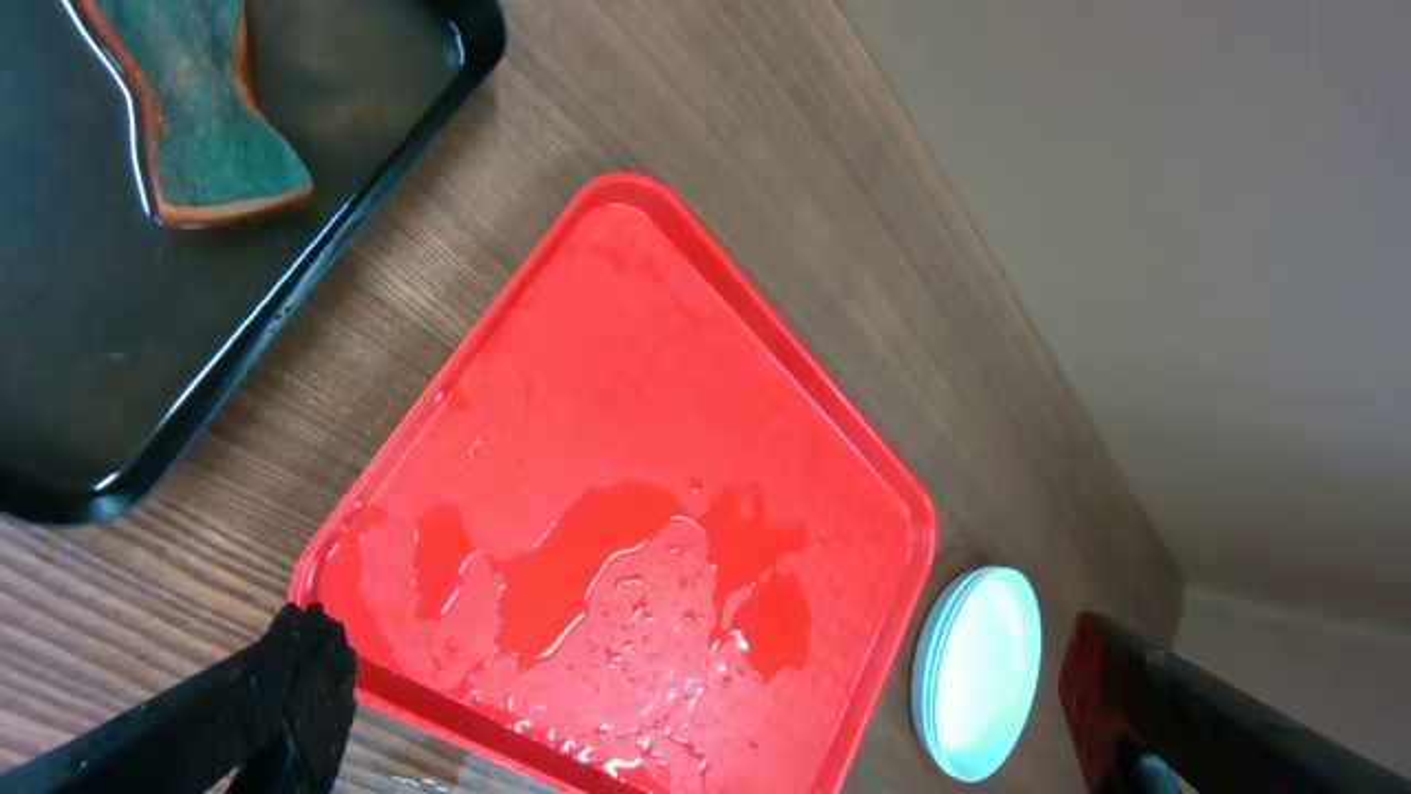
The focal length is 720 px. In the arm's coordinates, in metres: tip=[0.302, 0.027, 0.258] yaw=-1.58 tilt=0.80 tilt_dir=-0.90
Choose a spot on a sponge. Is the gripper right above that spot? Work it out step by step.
Sponge: pixel (228, 175)
Where the gripper would land: (310, 475)
Gap right in the picture ≈ -0.034 m
Gap up in the picture ≈ 0.115 m
Picture right, in the arm's axes = (cos(yaw), sin(yaw)) = (cos(-1.58), sin(-1.58)) = (-0.009, -1.000)
Picture up, in the arm's axes = (-sin(yaw), cos(yaw)) = (1.000, -0.009)
Move = gap right × picture right + gap up × picture up = -0.034 × (-0.009, -1.000) + 0.115 × (1.000, -0.009) = (0.115, 0.033) m
Goal = tip + move = (0.302, 0.027) + (0.115, 0.033) = (0.417, 0.060) m
Distance to move = √(0.115² + 0.033²) = 0.120 m
Lined up (within 0.02 m)? 0.120 ≥ 0.02, so no
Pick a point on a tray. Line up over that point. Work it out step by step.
Tray: pixel (620, 552)
Where the gripper would land: (310, 475)
Gap right in the picture ≈ 0.158 m
Gap up in the picture ≈ -0.053 m
Picture right, in the arm's axes = (cos(yaw), sin(yaw)) = (cos(-1.58), sin(-1.58)) = (-0.009, -1.000)
Picture up, in the arm's axes = (-sin(yaw), cos(yaw)) = (1.000, -0.009)
Move = gap right × picture right + gap up × picture up = 0.158 × (-0.009, -1.000) + (-0.053) × (1.000, -0.009) = (-0.054, -0.158) m
Goal = tip + move = (0.302, 0.027) + (-0.054, -0.158) = (0.248, -0.131) m
Distance to move = √((-0.054)² + (-0.158)²) = 0.167 m
Already lined up (within 0.02 m)? 0.167 ≥ 0.02, so no
